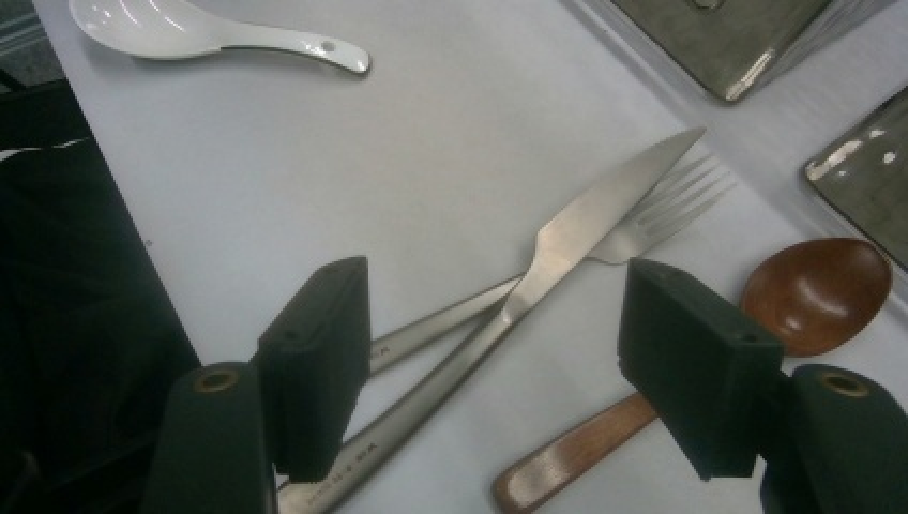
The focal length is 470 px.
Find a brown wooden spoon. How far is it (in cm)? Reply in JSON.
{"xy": [819, 290], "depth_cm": 18.3}
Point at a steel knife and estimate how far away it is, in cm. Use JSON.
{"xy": [598, 210], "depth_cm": 19.5}
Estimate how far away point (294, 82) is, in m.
0.226
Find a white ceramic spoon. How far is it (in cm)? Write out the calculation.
Location: (183, 26)
Edges: (76, 23), (352, 43)
Apparent size = √((352 − 76)² + (43 − 23)²) = 277 px
Actual size ≈ 12.5 cm
Distance = focal length × actual size ÷ apparent size = 470 × 12.5 ÷ 277 = 21.2 cm
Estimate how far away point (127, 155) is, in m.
0.207
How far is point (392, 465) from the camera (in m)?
0.166
